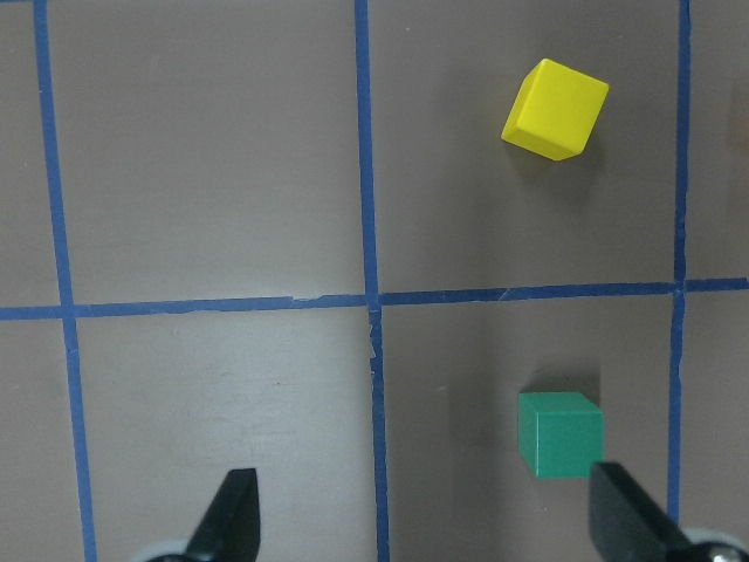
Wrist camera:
<question>Could you estimate how far the yellow cube at (555, 108) is from the camera?
Options: 36.3 centimeters | 18.2 centimeters</question>
<answer>36.3 centimeters</answer>
<question>Jaw opening for the green cube at (559, 433)?
Options: 6.4 centimeters | 9.4 centimeters</question>
<answer>6.4 centimeters</answer>
<question>Compute the norm of the vector from the green cube at (559, 433) to the yellow cube at (555, 108).
Options: 22.7 centimeters | 11.2 centimeters</question>
<answer>22.7 centimeters</answer>
